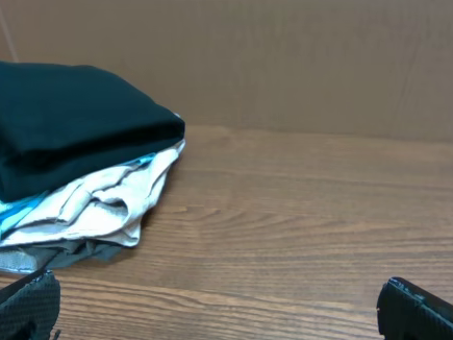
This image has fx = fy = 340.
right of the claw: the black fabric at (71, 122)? No.
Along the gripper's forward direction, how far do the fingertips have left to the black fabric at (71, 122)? ~9.8 in.
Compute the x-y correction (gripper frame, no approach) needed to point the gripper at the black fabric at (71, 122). Left: 5.9 in, then down: 1.3 in.
